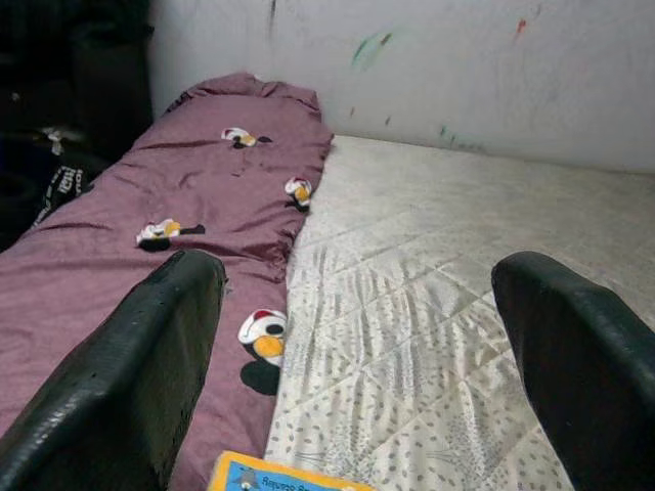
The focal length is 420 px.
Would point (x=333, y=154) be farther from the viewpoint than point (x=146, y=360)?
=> yep
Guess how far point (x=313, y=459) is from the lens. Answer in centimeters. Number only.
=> 44.0
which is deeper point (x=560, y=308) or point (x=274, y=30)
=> point (x=274, y=30)
